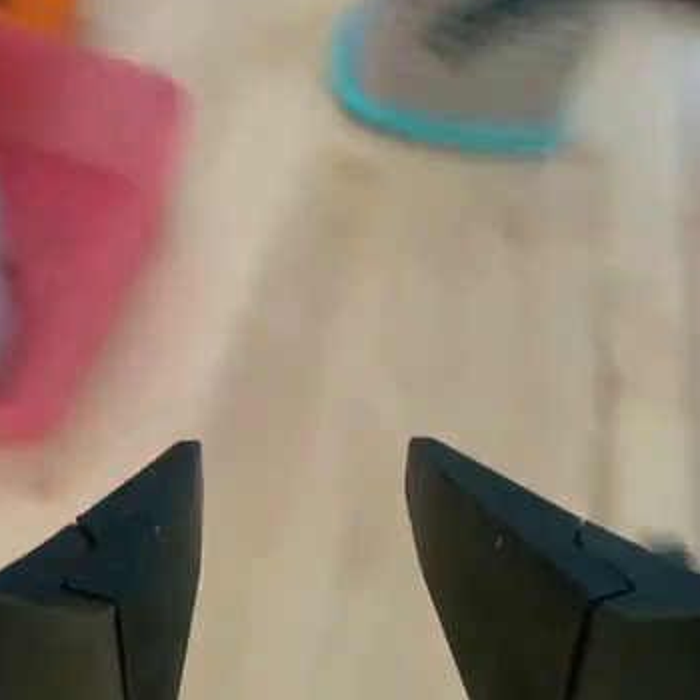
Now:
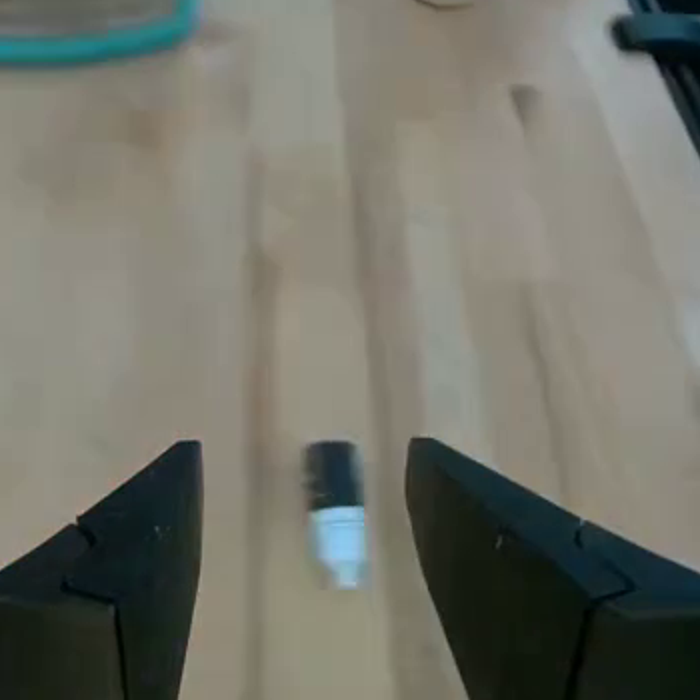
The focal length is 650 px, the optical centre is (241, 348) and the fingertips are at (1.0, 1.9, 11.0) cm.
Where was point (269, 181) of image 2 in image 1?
[616, 302]
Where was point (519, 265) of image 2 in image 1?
out of view
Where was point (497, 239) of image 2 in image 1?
out of view
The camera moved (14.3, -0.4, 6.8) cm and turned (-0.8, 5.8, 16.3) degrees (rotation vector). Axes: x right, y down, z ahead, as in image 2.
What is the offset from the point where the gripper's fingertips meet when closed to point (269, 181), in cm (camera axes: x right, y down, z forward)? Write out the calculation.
In image 1: (616, 302)
Lens distortion: small
Without the rotation = (616, 302) rotated by (0.8, -5.8, -16.3) degrees = (507, 206)
Parallax in x = 507 - 269 = 238 px
Pixels from centre = 507 - 241 = 266 px
Depth = (focal length * move right - pixels from centre * move ahead) / parallax = (650 * 14.3 - 266 * 6.8) / 238 = (9295 - 1808.8) / 238 = 7486.2 / 238 = 31.5 cm
Right of the camera = (x - centre x) * depth / focal length = (269 - 241) * 31.5 / 650 = 1.4 cm
Down from the camera = (y - centre y) * depth / focal length = (181 - 348) * 31.5 / 650 = -8.1 cm
From the fingertips = (right, down, depth) - fingertips = (1.4, -8.1, 31.5) - (1.0, 1.9, 11.0) = (0.4, -10.0, 20.5) cm
Between the fingers? no
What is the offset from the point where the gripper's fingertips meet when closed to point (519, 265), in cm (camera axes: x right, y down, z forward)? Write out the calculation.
In image 1: out of view, so can't triangulate
Depth ~ 29.2 cm
Right of the camera = (x - centre x) * depth / focal length = (519 - 241) * 29.2 / 650 = 12.5 cm
Down from the camera = (y - centre y) * depth / focal length = (265 - 348) * 29.2 / 650 = -3.7 cm
From the fingertips = (right, down, depth) - fingertips = (12.5, -3.7, 29.2) - (1.0, 1.9, 11.0) = (11.5, -5.6, 18.2) cm
Between the fingers? no
